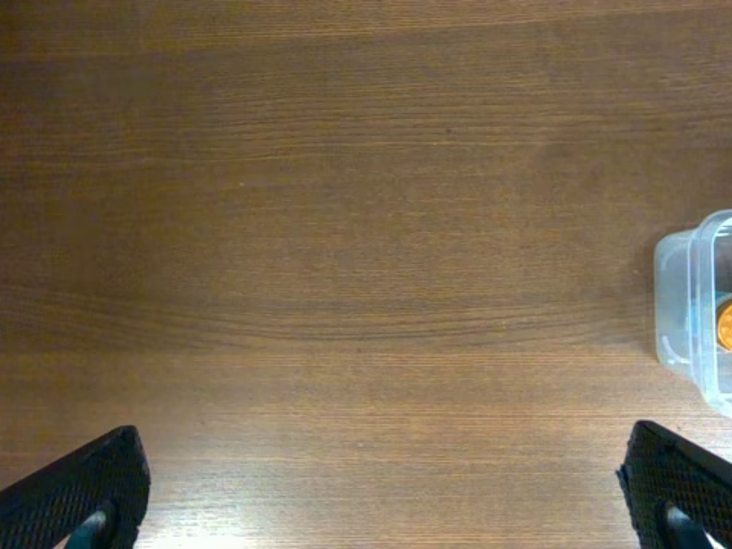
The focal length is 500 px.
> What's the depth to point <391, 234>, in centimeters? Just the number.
43.4
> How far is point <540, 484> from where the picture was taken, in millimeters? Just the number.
414
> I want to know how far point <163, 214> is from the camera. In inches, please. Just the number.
18.4
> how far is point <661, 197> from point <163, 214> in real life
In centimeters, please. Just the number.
43.8
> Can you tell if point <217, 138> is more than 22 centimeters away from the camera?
Yes.
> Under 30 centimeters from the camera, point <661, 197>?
No.
